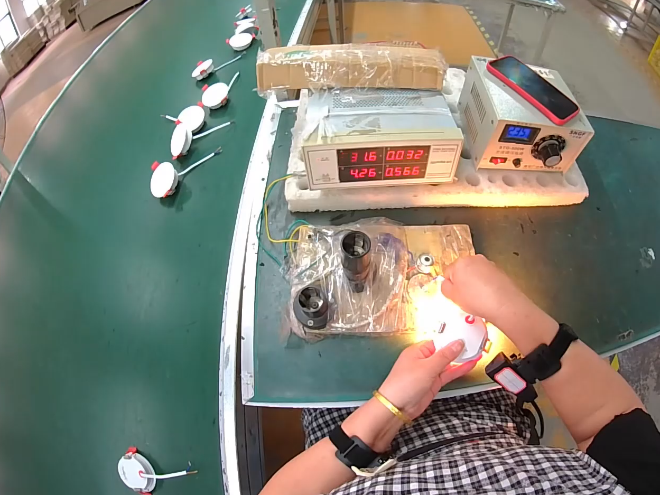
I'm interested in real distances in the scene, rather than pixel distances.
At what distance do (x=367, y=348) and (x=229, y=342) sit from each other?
20.9cm

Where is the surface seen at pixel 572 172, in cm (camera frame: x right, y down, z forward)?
(45.5, -14.0, 47.7)

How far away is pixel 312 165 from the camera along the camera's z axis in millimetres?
427

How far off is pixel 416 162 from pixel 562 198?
0.993ft

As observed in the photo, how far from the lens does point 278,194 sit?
1.841 feet

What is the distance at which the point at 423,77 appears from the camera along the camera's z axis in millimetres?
433

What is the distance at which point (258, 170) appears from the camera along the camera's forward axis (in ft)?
1.96

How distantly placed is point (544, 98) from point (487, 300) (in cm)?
34.5

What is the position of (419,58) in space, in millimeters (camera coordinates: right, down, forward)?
(129, -295, 428)

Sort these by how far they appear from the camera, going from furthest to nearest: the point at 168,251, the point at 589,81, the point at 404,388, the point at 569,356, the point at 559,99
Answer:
the point at 589,81 → the point at 168,251 → the point at 559,99 → the point at 404,388 → the point at 569,356

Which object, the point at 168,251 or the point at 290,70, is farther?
the point at 168,251

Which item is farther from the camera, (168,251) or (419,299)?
(168,251)

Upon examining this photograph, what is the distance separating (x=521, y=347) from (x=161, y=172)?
69.1 cm

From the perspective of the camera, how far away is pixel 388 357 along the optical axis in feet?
1.42

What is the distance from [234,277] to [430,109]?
0.40 meters

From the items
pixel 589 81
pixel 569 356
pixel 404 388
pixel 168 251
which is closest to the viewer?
pixel 569 356

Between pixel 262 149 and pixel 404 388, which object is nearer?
pixel 404 388

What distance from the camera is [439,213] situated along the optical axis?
20.37 inches

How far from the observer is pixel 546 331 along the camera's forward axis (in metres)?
0.27

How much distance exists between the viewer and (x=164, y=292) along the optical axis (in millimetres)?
534

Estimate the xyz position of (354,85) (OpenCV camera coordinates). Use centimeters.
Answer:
(2.9, -24.5, 45.0)

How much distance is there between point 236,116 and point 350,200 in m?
0.41

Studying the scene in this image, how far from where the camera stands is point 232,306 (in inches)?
19.50
